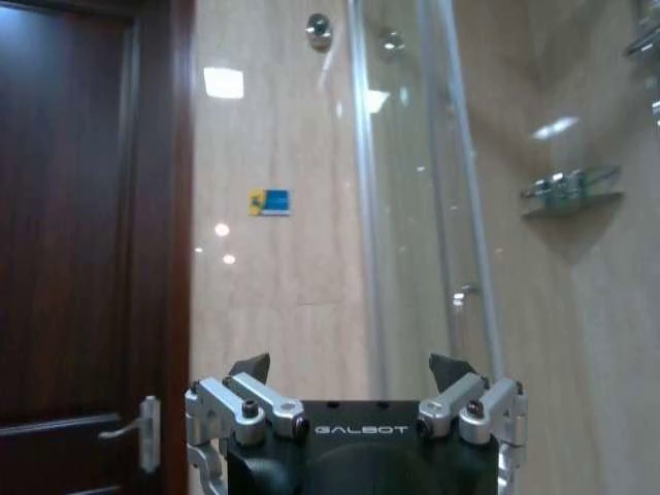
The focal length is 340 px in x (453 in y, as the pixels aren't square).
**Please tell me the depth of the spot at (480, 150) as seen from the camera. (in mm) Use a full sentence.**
The spot at (480, 150) has a depth from the camera of 1214 millimetres.

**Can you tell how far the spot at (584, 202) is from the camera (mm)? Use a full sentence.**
The camera sees the spot at (584, 202) at a depth of 1143 millimetres.

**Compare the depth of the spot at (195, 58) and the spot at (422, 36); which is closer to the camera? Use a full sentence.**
Measured from the camera, the closer of the spot at (195, 58) and the spot at (422, 36) is the spot at (422, 36).

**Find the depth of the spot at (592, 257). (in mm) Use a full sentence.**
The depth at the spot at (592, 257) is 1121 millimetres.

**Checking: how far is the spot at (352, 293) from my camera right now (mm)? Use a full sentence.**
From the lens, the spot at (352, 293) is about 1014 millimetres away.

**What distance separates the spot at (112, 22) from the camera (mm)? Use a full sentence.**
The distance from the camera to the spot at (112, 22) is 1089 millimetres.

